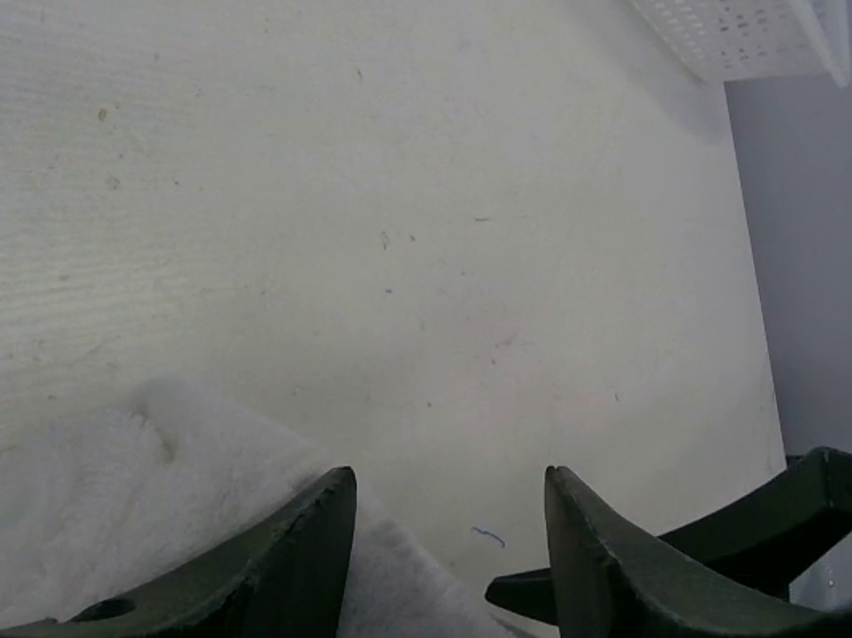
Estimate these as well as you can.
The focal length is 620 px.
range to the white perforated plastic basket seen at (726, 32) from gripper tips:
42.5 cm
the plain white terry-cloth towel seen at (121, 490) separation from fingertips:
8.2 cm
